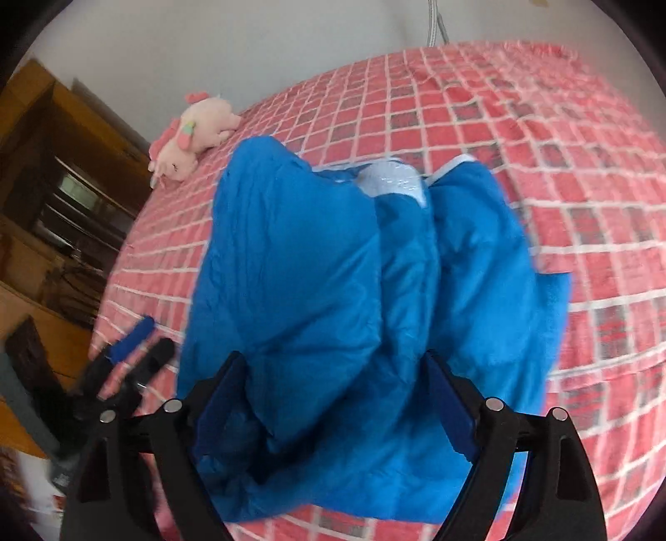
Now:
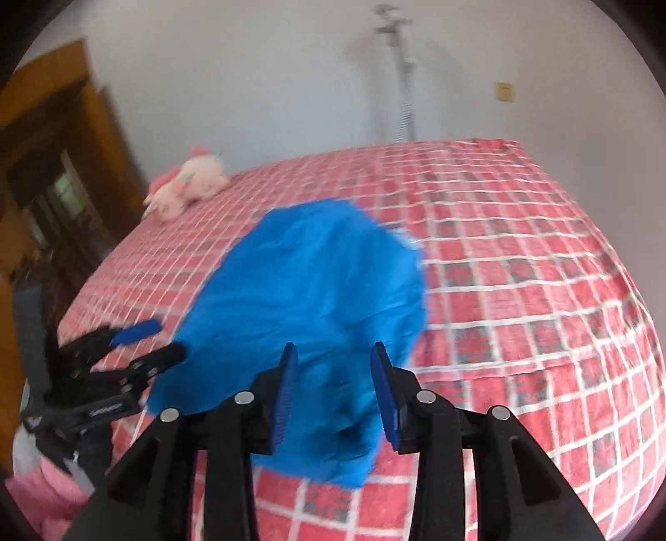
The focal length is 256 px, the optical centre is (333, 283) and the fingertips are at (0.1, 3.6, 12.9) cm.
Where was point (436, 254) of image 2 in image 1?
[554, 193]
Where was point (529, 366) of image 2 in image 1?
[653, 358]
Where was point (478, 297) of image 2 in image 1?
[611, 261]
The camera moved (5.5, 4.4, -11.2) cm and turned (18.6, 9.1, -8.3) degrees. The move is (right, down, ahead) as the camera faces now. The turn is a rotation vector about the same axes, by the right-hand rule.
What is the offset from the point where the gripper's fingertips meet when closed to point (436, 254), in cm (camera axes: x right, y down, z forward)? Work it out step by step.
Same point in image 1: (554, 193)
Lens distortion: too large to triangulate
Depth ≈ 32.9 cm
Right of the camera ≈ 14.1 cm
Down from the camera ≈ -3.9 cm
Offset = (right, down, depth) − fingertips = (14.1, -3.9, 32.9) − (0.1, 3.6, 12.9) = (14.0, -7.5, 20.0) cm
If I closed now, would that point be between the fingertips? no
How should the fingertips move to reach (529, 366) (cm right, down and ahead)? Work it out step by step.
Same point in image 1: (653, 358)
Lens distortion: too large to triangulate
Depth ≈ 19.1 cm
Right of the camera ≈ 19.7 cm
Down from the camera ≈ 8.3 cm
Offset = (right, down, depth) − fingertips = (19.7, 8.3, 19.1) − (0.1, 3.6, 12.9) = (19.6, 4.7, 6.2) cm
If I closed now, would that point be between the fingertips? no
